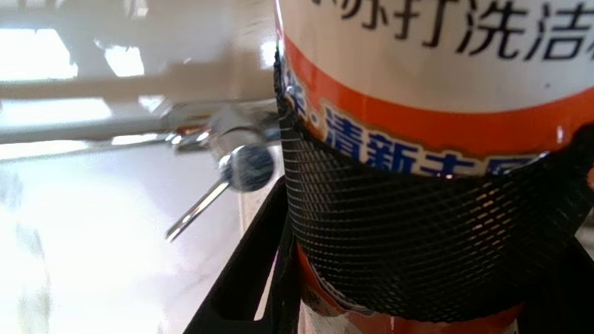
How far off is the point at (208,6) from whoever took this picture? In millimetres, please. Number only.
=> 434
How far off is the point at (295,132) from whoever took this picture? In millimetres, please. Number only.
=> 75
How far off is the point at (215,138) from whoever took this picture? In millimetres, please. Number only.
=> 394
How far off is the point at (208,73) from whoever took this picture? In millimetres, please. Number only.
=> 464
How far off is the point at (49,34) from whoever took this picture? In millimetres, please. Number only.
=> 415
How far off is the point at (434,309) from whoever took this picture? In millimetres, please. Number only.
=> 80
